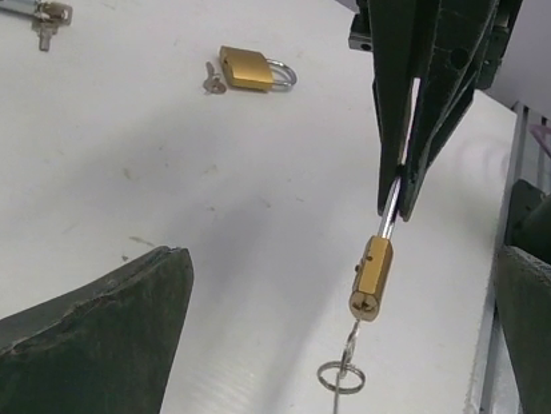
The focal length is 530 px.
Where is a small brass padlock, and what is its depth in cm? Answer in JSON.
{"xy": [248, 70], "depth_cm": 47.1}
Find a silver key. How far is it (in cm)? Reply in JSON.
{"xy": [212, 86], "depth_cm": 45.6}
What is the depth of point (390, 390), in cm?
32.5
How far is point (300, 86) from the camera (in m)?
0.517
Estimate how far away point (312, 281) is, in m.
0.358
